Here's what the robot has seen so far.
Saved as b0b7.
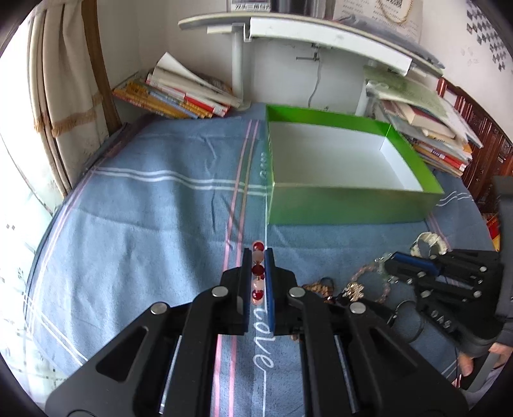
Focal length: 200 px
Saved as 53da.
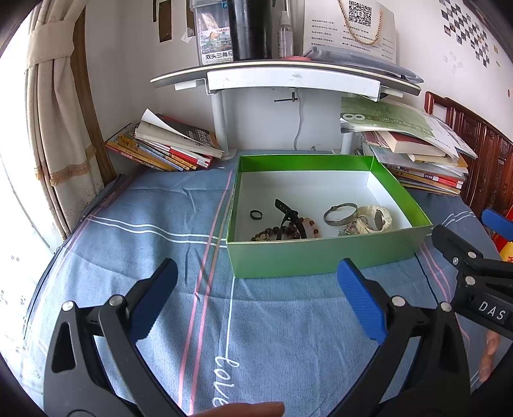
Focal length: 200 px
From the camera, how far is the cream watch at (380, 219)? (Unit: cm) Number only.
26.8
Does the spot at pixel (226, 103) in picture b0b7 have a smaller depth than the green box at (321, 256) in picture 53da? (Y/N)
N.
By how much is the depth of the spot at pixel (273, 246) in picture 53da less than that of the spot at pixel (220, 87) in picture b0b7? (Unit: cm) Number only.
23.6
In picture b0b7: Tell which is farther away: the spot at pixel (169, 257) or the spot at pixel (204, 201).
spot at pixel (204, 201)
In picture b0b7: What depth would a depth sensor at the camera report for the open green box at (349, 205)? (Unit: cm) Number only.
21.4
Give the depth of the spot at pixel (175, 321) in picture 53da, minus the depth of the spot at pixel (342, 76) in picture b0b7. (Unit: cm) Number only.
-25.0
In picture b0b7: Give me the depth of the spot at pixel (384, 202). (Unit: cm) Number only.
20.8
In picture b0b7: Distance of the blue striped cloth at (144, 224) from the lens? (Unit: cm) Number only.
23.8
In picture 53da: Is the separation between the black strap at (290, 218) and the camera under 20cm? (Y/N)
N.
